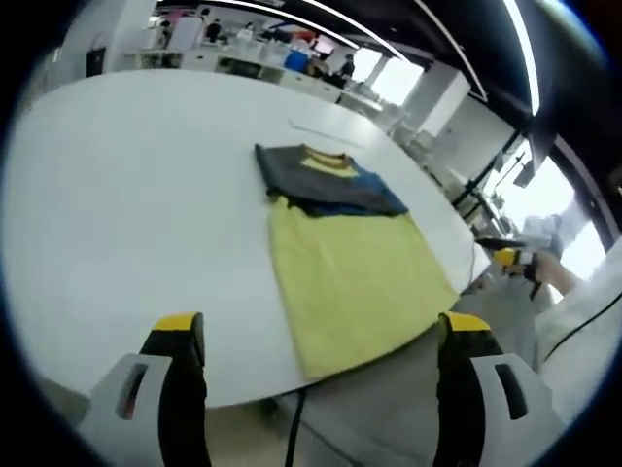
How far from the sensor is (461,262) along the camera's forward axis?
481mm

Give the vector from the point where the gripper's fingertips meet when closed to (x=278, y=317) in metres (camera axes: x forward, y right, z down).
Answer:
(0.068, -0.039, 0.039)

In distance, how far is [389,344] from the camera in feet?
0.73

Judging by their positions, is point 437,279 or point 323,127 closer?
point 437,279

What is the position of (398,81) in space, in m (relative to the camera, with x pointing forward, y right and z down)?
(4.255, 2.172, -4.022)

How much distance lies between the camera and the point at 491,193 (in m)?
0.89

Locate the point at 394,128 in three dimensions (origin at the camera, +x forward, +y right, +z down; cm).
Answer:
(240.0, 99.9, -133.5)

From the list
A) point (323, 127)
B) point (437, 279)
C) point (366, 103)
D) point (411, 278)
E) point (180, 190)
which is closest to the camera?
point (180, 190)

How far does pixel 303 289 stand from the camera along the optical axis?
22.5cm

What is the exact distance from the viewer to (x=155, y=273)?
6.10 inches

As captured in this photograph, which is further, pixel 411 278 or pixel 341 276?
pixel 411 278

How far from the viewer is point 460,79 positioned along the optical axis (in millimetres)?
2726

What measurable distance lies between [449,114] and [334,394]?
5.22 m

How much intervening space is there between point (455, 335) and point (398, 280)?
248mm

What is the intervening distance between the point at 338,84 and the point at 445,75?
2.89 meters

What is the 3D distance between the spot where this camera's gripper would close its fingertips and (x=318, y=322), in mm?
96

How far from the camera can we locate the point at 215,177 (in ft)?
0.91

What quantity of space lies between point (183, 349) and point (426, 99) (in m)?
5.03

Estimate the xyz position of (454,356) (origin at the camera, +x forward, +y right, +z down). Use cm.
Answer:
(6.2, 5.9, 5.5)

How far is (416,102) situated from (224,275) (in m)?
5.05

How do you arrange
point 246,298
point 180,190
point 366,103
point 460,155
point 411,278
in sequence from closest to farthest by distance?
point 246,298 < point 180,190 < point 411,278 < point 366,103 < point 460,155

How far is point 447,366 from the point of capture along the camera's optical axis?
6.5 centimetres

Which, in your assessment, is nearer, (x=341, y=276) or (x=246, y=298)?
(x=246, y=298)

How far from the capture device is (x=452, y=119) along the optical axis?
3761 mm

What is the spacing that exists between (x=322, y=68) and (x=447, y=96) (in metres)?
2.99

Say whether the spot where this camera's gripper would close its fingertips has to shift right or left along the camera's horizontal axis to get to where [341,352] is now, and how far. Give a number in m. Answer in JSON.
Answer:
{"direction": "right", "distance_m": 0.027}

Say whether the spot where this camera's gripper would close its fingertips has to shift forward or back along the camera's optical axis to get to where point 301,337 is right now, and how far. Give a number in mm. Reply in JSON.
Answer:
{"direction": "forward", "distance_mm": 64}
